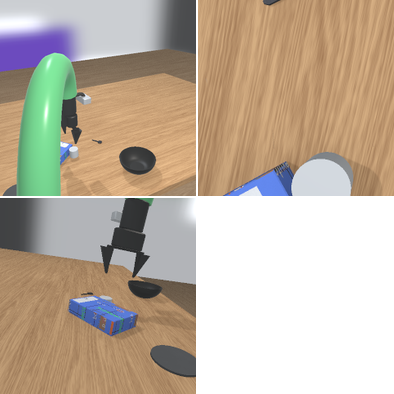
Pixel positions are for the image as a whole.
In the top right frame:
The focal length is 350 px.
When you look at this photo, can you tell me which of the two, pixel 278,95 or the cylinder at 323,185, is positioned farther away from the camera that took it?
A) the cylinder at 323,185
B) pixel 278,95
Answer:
B) pixel 278,95
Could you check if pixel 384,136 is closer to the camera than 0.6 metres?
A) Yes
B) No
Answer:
A) Yes
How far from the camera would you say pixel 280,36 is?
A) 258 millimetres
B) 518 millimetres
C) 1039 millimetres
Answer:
A) 258 millimetres
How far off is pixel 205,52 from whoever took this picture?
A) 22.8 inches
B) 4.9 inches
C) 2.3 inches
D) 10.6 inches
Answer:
D) 10.6 inches
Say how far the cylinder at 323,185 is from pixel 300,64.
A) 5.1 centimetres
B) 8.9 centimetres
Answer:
B) 8.9 centimetres
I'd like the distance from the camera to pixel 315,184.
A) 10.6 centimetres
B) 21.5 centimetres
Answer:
B) 21.5 centimetres
